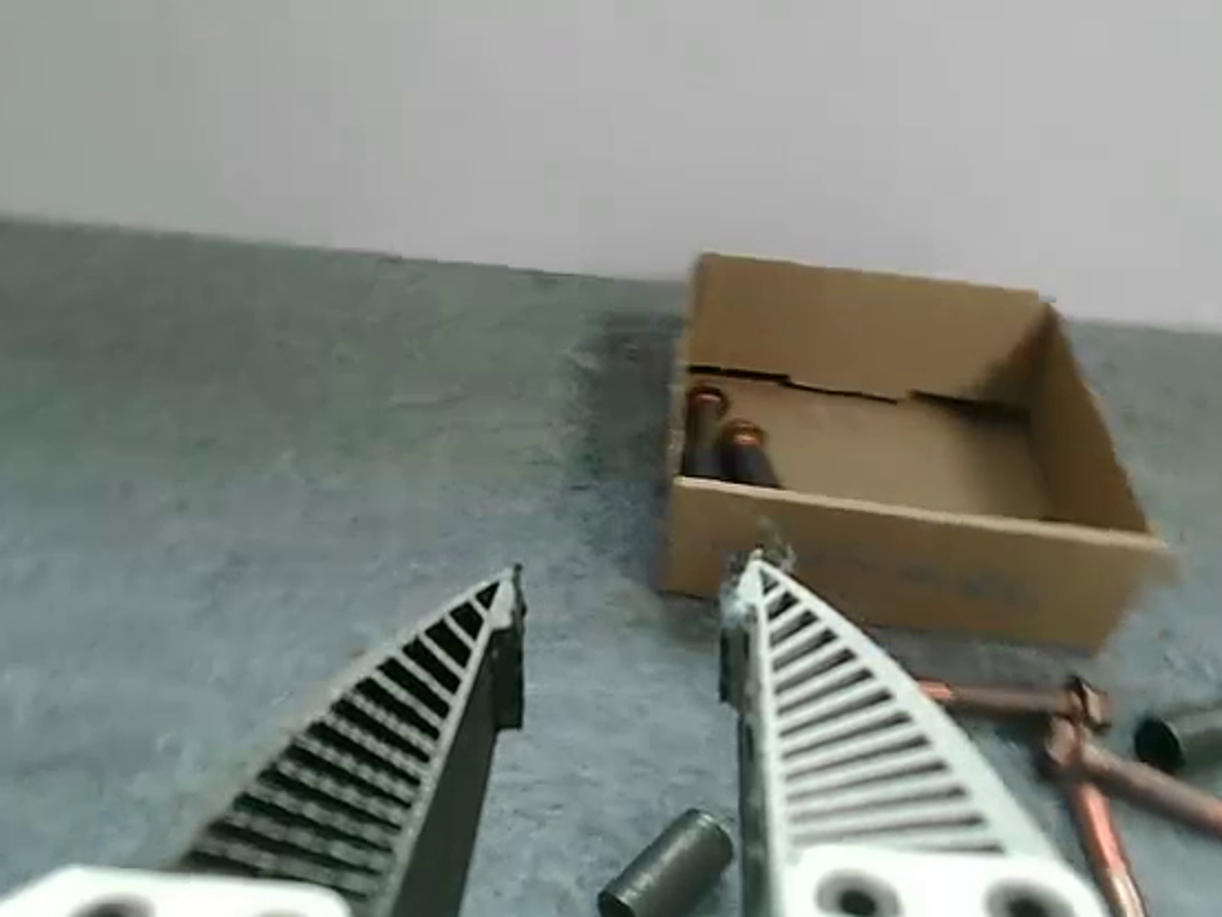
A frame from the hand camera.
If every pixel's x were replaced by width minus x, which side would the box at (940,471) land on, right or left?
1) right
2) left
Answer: 2
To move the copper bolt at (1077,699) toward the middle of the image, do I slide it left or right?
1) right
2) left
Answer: 2
